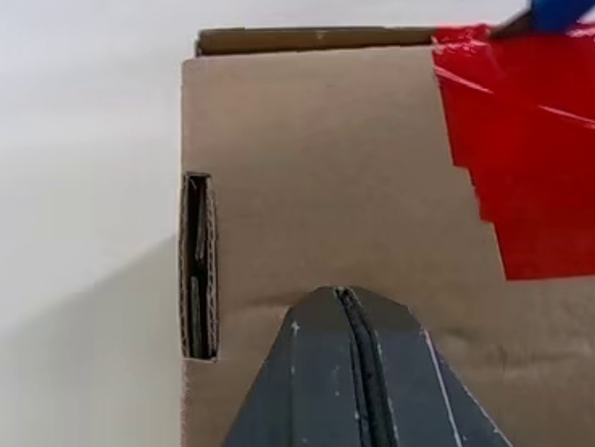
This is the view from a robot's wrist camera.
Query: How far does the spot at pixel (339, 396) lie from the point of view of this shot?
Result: 6.5 cm.
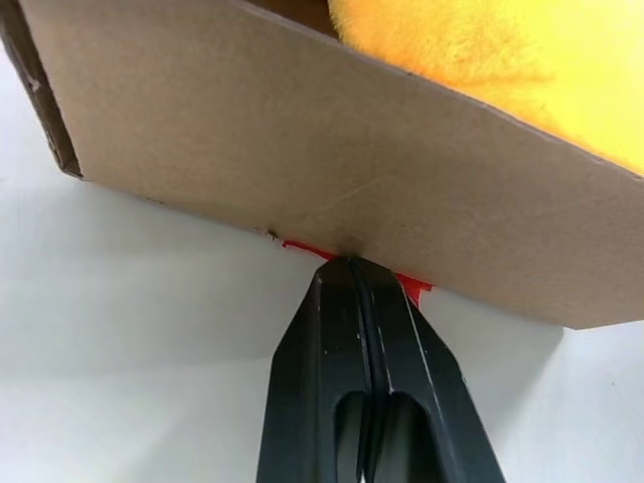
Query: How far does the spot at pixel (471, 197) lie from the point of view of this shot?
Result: 6.5 cm.
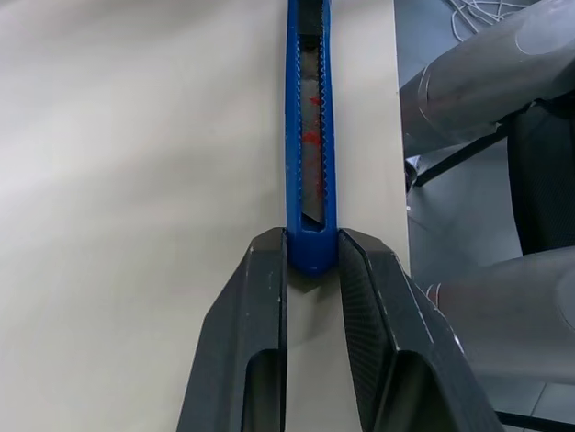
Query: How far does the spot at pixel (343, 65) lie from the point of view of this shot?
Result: 14.2 cm.
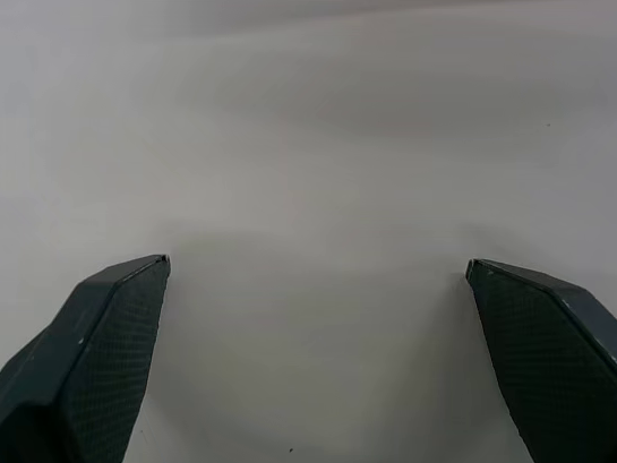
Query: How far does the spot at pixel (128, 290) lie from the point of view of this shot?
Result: 7.6 cm.
